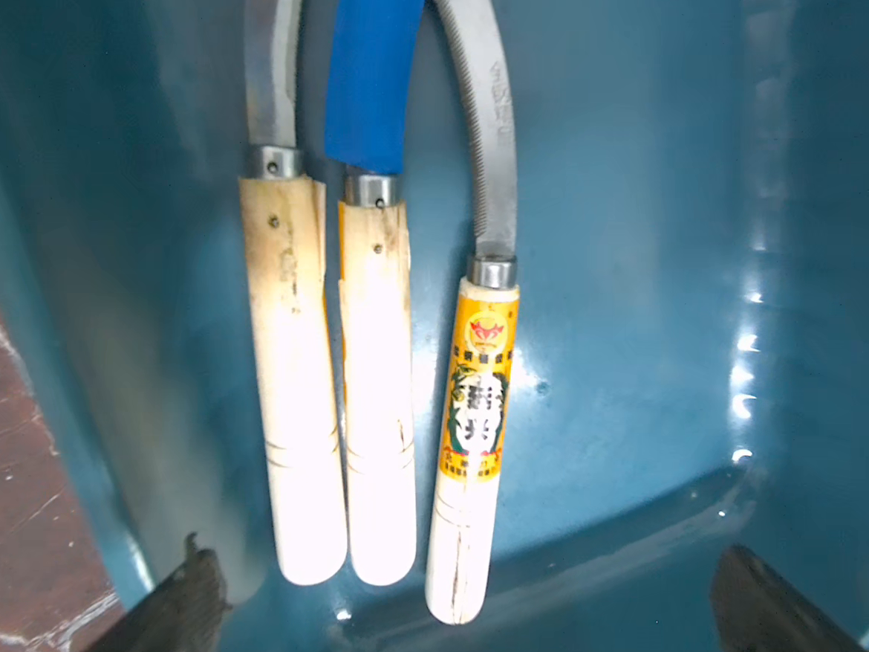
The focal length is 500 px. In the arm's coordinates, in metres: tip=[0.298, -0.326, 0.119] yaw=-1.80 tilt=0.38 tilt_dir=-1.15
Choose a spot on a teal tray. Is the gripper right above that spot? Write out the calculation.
Teal tray: at (646, 211)
Spot straight below the gripper: (400, 395)
Gap right in the image ~ 0.103 m
Gap up in the image ~ 0.051 m
Image right, in the arm's axes = (cos(yaw), sin(yaw)) = (cos(-1.80), sin(-1.80)) = (-0.227, -0.974)
Image up, in the arm's axes = (-sin(yaw), cos(yaw)) = (0.974, -0.227)
Move = gap right * image right + gap up * image up = 0.103 * (-0.227, -0.974) + 0.051 * (0.974, -0.227) = (0.026, -0.112) m
Goal = tip + move = (0.298, -0.326) + (0.026, -0.112) = (0.324, -0.438) m
Distance to move = sqrt(0.026**2 + (-0.112)**2) = 0.115 m
Lined up (within 0.02 m)? 0.115 >= 0.02, so no
